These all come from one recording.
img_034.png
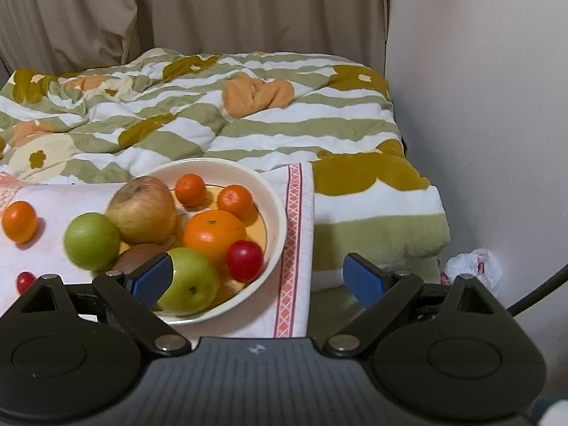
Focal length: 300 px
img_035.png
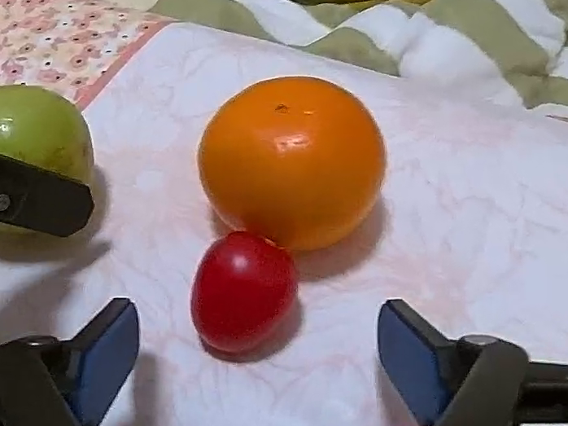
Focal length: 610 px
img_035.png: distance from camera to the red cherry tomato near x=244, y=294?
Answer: ~16.6 cm.
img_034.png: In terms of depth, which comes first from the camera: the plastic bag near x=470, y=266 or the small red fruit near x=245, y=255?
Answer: The small red fruit.
